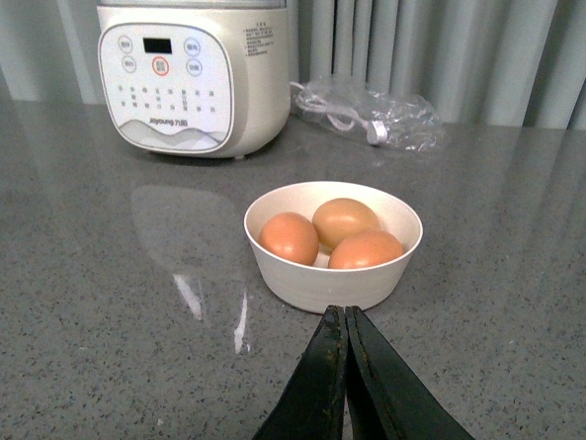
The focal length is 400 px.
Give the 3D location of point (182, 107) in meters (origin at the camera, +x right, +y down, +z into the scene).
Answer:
(-0.117, -0.119, 0.419)

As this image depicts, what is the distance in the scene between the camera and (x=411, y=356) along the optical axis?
22.2 cm

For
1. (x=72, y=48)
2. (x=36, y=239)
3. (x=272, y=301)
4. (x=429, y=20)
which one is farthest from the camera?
(x=72, y=48)

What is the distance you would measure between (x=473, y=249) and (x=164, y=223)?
266mm

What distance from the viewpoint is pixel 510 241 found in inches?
13.01

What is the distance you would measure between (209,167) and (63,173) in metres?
0.164

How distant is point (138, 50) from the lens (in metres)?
0.399

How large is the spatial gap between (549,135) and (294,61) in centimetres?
41.9

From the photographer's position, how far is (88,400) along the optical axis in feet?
0.649

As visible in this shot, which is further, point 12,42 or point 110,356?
point 12,42

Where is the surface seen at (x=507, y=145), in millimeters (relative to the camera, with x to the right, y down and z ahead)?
(307, -106, 554)

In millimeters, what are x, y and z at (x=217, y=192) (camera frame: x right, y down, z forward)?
(-77, -28, 409)

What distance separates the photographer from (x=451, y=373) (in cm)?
21.2

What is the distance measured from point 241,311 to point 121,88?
0.302 m

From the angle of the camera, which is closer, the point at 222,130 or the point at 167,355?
the point at 167,355

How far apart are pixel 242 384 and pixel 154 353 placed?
0.056m

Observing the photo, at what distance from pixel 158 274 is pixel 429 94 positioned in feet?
1.834

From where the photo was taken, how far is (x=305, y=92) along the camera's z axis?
2.110 feet

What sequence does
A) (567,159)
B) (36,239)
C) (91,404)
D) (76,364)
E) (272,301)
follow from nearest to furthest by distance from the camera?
1. (91,404)
2. (76,364)
3. (272,301)
4. (36,239)
5. (567,159)

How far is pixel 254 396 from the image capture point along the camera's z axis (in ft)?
0.655

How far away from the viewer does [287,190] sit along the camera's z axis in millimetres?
304

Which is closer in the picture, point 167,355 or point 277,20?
point 167,355

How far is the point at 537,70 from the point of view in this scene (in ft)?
1.998
